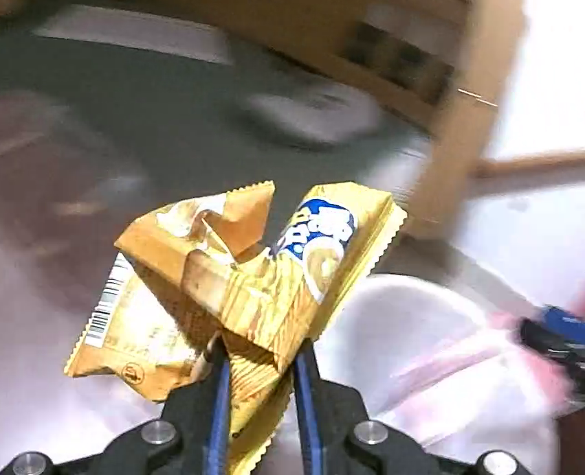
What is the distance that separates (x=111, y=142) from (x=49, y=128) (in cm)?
9.8

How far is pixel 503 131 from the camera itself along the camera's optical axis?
1129 mm

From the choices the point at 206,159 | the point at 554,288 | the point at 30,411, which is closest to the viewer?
the point at 30,411

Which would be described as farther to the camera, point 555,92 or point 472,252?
point 472,252

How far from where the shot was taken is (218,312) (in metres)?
0.11

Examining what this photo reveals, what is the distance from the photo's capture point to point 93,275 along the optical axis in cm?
37.9

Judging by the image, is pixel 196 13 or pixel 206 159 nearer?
pixel 206 159

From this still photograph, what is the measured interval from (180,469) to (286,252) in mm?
70

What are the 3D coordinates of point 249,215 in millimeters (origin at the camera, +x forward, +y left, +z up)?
(138, 14, 7)

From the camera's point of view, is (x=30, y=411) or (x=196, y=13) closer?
(x=30, y=411)

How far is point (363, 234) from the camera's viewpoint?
0.449ft

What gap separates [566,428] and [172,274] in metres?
1.25

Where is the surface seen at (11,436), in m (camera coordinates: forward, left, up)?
(0.232, 0.202, -0.145)

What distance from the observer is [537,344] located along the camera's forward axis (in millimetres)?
231

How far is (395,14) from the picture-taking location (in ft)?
3.48

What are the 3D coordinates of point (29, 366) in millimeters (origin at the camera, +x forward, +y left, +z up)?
(281, 211, -104)

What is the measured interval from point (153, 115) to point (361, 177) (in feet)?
1.29

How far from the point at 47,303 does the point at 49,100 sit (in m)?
0.38

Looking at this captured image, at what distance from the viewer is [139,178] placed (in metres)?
0.51

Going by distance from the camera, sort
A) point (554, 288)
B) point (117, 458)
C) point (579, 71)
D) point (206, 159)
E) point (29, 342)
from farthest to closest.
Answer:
point (554, 288) → point (579, 71) → point (206, 159) → point (29, 342) → point (117, 458)

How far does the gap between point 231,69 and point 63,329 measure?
871mm

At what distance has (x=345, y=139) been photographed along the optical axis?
889 mm

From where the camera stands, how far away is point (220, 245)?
127mm
